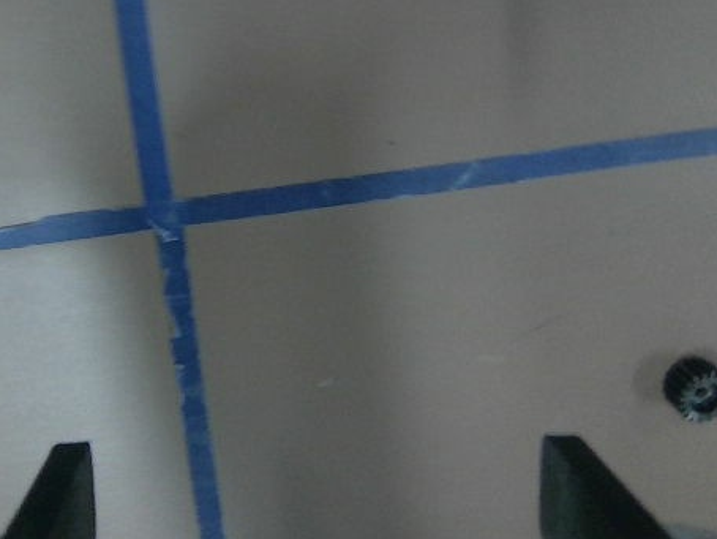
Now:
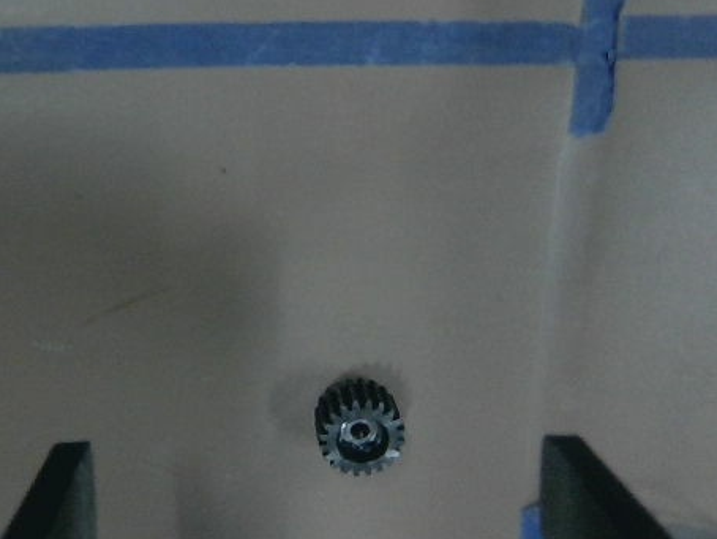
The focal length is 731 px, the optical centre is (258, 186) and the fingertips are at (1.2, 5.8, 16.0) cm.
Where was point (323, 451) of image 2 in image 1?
[680, 408]
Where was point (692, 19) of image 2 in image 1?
out of view
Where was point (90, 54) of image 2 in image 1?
[532, 169]
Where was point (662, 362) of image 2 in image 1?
out of view
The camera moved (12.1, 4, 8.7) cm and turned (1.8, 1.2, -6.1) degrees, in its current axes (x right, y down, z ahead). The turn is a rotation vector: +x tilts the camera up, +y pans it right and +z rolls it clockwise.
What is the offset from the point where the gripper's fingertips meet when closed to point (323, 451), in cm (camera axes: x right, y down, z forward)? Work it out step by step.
Match in image 1: (680, 408)
Lens distortion: small
With the camera's turn undone = (680, 408) rotated by (-1.8, -1.2, 6.1) degrees = (637, 474)
Disparity in x = 637 - 323 = 314 px
Pixels from centre = 637 - 258 = 379 px
Depth = (focal length × move right - pixels from centre × move ahead) / disparity = (731 × 12.1 - 379 × 8.7) / 314 = (8845.1 - 3297.3) / 314 = 5547.8 / 314 = 17.7 cm
Right of the camera = (x - centre x) × depth / focal length = (323 - 258) × 17.7 / 731 = 1.6 cm
Down from the camera = (y - centre y) × depth / focal length = (451 - 186) × 17.7 / 731 = 6.4 cm
From the fingertips = (right, down, depth) - fingertips = (1.6, 6.4, 17.7) - (1.2, 5.8, 16.0) = (0.4, 0.6, 1.7) cm
Would closing now pinch that exact spot? no
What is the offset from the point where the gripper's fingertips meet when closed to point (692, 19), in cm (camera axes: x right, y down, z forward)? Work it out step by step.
Match in image 1: out of view, so can't triangulate
Depth by eye ≈ 16.0 cm
Right of the camera = (x - centre x) × depth / focal length = (692 - 258) × 16.0 / 731 = 9.5 cm
Down from the camera = (y - centre y) × depth / focal length = (19 - 186) × 16.0 / 731 = -3.7 cm
From the fingertips = (right, down, depth) - fingertips = (9.5, -3.7, 16.0) - (1.2, 5.8, 16.0) = (8.3, -9.5, 0.0) cm
Would closing now pinch that exact spot? no
